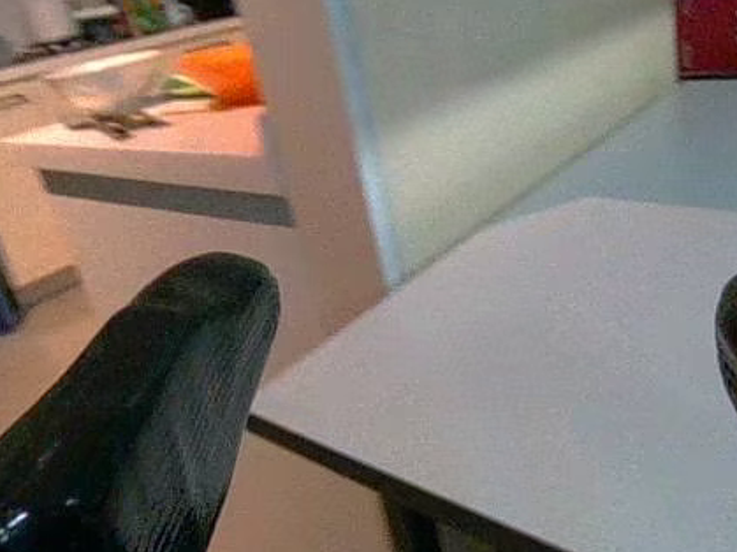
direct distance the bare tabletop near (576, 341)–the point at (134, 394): 34 centimetres
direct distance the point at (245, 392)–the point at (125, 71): 93 centimetres
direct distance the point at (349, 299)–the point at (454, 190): 12 centimetres
